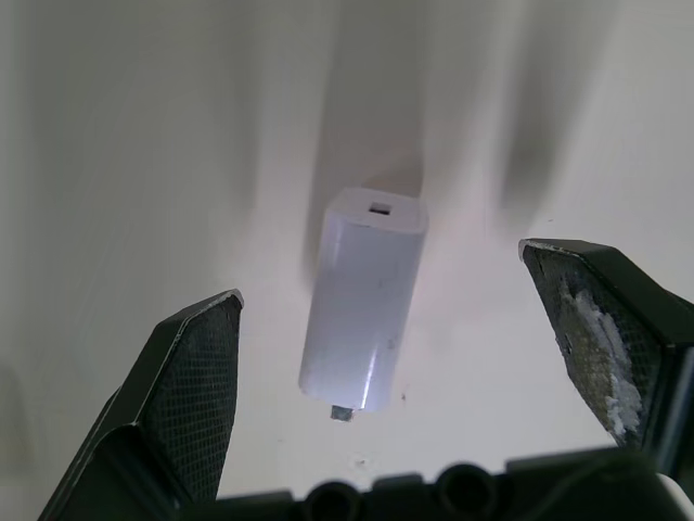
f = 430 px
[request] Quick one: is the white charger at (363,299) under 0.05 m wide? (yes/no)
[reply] Yes
